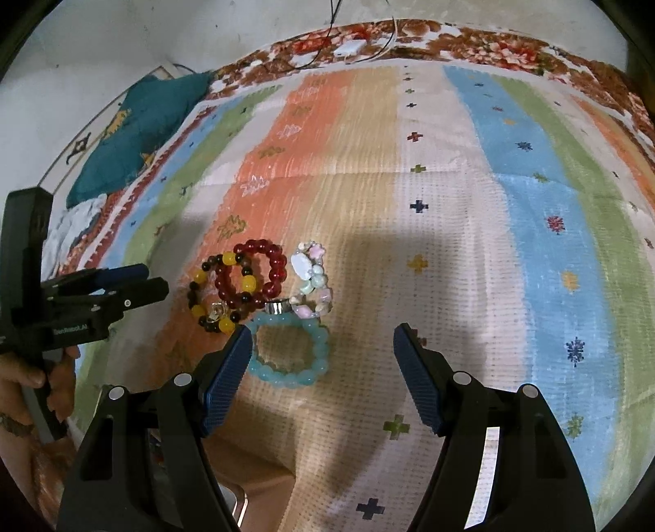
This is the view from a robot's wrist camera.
The distance between the camera and the spot at pixel (335, 134) comes out to three hundred five millimetres.
The depth of the spot at pixel (459, 333) is one hundred forty-six millimetres.
The 3D distance between the spot at pixel (214, 278) and the spot at pixel (321, 430) comes to one hundred sixty-eight millimetres.
From the lens, the spot at pixel (494, 83) is about three hundred eleven millimetres away.
